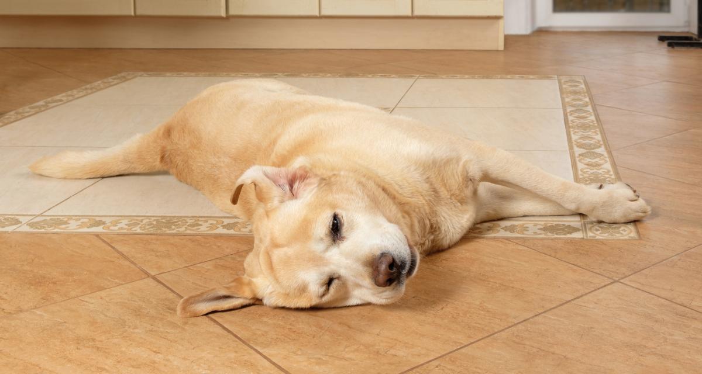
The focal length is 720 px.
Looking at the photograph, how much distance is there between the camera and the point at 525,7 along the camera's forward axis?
6.11 m

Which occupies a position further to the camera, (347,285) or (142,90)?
(142,90)

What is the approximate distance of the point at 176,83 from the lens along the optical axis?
4.55 meters

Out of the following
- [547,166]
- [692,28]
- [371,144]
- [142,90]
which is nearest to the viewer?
[371,144]

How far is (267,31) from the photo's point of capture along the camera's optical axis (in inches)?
235

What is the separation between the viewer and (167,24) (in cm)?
610

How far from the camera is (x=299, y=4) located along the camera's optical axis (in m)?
5.64

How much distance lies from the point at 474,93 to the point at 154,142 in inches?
77.5

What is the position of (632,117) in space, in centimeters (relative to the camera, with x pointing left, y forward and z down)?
(-129, 328, -32)

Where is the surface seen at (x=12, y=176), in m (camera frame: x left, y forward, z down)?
(1.34, 2.83, -0.04)

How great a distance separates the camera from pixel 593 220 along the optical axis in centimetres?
209

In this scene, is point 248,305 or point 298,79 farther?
point 298,79

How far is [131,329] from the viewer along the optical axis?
1680mm

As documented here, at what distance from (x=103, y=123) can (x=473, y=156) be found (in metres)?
2.29

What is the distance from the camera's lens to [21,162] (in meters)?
3.02

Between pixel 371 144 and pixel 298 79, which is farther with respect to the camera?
pixel 298 79

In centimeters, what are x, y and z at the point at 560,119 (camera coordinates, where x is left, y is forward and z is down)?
(-96, 329, -31)

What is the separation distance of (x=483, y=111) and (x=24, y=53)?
13.6ft

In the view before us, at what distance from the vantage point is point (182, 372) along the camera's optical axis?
4.90ft

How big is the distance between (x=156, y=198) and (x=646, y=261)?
5.32ft

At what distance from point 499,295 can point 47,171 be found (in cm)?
187

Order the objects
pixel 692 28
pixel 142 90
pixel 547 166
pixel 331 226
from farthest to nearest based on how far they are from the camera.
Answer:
pixel 692 28, pixel 142 90, pixel 547 166, pixel 331 226

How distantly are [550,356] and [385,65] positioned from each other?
375 cm
